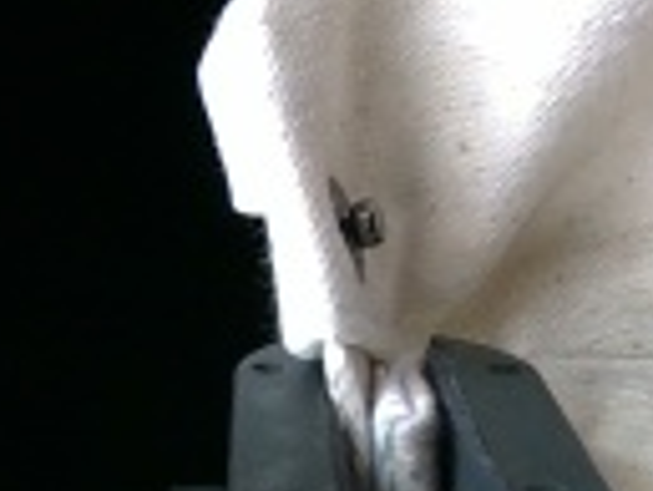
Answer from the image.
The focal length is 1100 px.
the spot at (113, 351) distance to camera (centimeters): 117.9
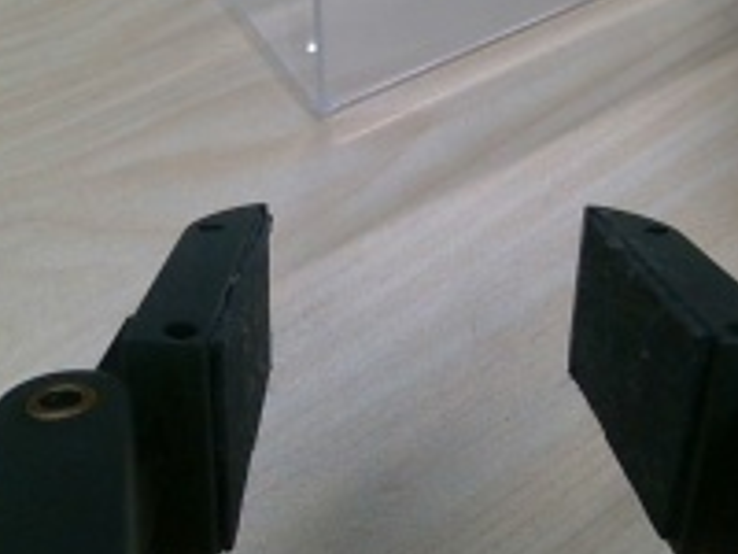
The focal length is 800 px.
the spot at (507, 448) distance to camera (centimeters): 14.0
